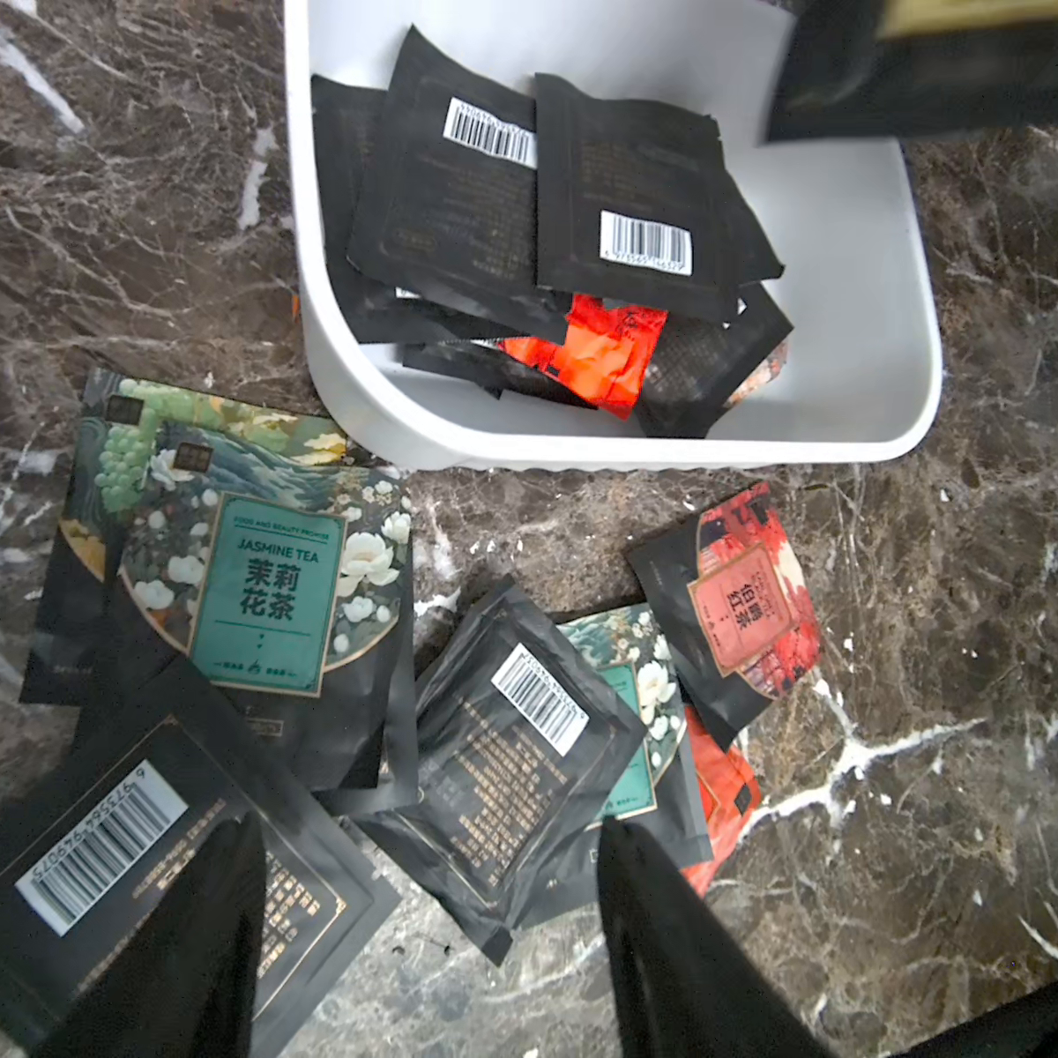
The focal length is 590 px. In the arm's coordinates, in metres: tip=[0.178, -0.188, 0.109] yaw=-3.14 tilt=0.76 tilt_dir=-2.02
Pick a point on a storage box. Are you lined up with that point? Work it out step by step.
Storage box: pixel (693, 53)
Where the gripper would land if lowered vertically: (336, 760)
Error right in the image ≈ 0.131 m
Error up in the image ≈ 0.251 m
Image right, in the arm's axes = (cos(yaw), sin(yaw)) = (cos(-3.14), sin(-3.14)) = (-1.000, -0.002)
Image up, in the arm's axes = (-sin(yaw), cos(yaw)) = (0.002, -1.000)
Move = error right × image right + error up × image up = 0.131 × (-1.000, -0.002) + 0.251 × (0.002, -1.000) = (-0.130, -0.251) m
Goal = tip + move = (0.178, -0.188) + (-0.130, -0.251) = (0.048, -0.439) m
Length of the move = √((-0.130)² + (-0.251)²) = 0.283 m
Lined up (within 0.02 m)? 0.283 ≥ 0.02, so no
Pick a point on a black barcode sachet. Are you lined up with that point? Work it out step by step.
Black barcode sachet: pixel (523, 677)
Where the gripper would land if lowered vertically: (336, 760)
Error right in the image ≈ 0.067 m
Error up in the image ≈ 0.020 m
Image right, in the arm's axes = (cos(yaw), sin(yaw)) = (cos(-3.14), sin(-3.14)) = (-1.000, -0.002)
Image up, in the arm's axes = (-sin(yaw), cos(yaw)) = (0.002, -1.000)
Move = error right × image right + error up × image up = 0.067 × (-1.000, -0.002) + 0.020 × (0.002, -1.000) = (-0.067, -0.020) m
Goal = tip + move = (0.178, -0.188) + (-0.067, -0.020) = (0.111, -0.208) m
Length of the move = √((-0.067)² + (-0.020)²) = 0.070 m
Lined up (within 0.02 m)? 0.070 ≥ 0.02, so no
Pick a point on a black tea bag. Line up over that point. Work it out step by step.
Black tea bag: pixel (446, 207)
Where the gripper would land if lowered vertically: (336, 760)
Error right in the image ≈ 0.027 m
Error up in the image ≈ 0.164 m
Image right, in the arm's axes = (cos(yaw), sin(yaw)) = (cos(-3.14), sin(-3.14)) = (-1.000, -0.002)
Image up, in the arm's axes = (-sin(yaw), cos(yaw)) = (0.002, -1.000)
Move = error right × image right + error up × image up = 0.027 × (-1.000, -0.002) + 0.164 × (0.002, -1.000) = (-0.027, -0.164) m
Goal = tip + move = (0.178, -0.188) + (-0.027, -0.164) = (0.151, -0.352) m
Length of the move = √((-0.027)² + (-0.164)²) = 0.166 m
Lined up before the move (within 0.02 m)? 0.166 ≥ 0.02, so no
